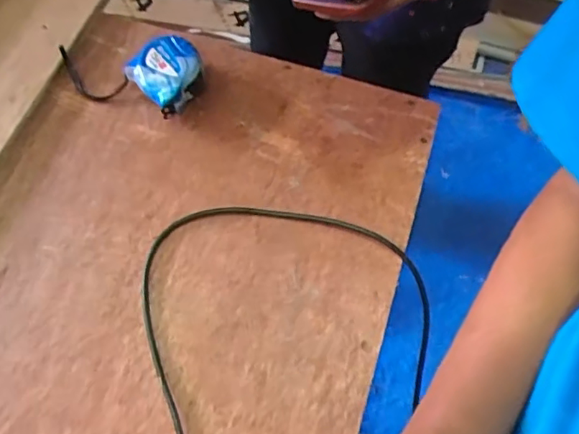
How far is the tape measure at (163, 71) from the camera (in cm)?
64.7
